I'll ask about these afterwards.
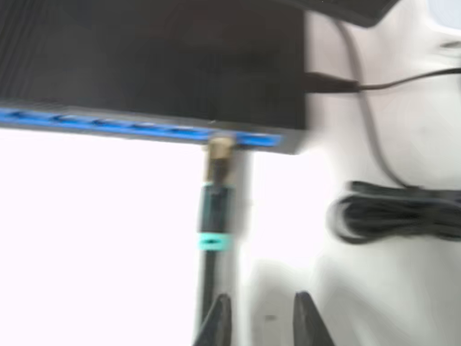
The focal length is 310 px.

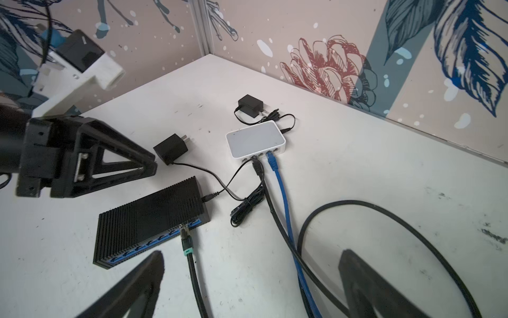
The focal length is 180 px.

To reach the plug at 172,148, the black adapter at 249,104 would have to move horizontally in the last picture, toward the left.
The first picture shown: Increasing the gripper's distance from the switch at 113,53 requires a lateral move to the right.
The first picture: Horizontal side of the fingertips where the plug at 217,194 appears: left
